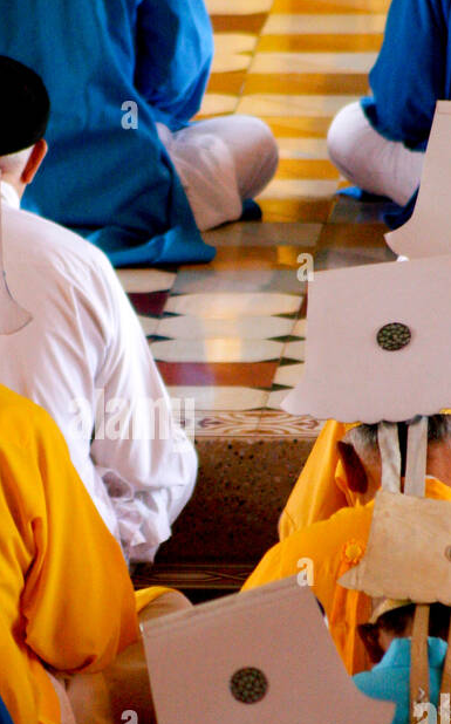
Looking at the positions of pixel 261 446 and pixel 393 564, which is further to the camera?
pixel 261 446

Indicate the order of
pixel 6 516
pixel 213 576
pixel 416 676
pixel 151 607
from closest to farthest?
pixel 416 676, pixel 6 516, pixel 151 607, pixel 213 576

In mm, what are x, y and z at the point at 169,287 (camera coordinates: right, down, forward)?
(-130, -171, 5658)

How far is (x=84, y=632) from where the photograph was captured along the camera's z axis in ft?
11.6

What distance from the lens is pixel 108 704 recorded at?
3644 millimetres

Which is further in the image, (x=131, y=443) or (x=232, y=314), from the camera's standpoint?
(x=232, y=314)

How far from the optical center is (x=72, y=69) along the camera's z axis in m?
5.57

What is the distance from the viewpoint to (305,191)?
246 inches

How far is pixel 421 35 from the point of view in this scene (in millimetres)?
5514

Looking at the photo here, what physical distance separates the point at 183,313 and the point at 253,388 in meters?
0.43

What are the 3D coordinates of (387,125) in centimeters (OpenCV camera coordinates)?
(38, -55, 578)

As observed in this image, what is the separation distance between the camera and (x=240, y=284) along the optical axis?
223 inches

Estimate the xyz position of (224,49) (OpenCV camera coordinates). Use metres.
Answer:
(0.00, -0.91, 7.21)

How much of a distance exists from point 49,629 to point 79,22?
231cm

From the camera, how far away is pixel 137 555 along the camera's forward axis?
15.4ft

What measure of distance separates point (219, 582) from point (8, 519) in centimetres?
141

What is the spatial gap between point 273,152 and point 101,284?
5.55 ft

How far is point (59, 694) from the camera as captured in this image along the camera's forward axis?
3.61 m

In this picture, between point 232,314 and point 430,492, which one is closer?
point 430,492

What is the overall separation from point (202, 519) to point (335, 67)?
2.48 meters

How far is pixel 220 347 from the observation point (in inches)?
210

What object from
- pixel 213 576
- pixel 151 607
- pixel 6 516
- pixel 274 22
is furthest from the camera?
pixel 274 22

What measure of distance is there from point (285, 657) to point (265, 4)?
5.34 m
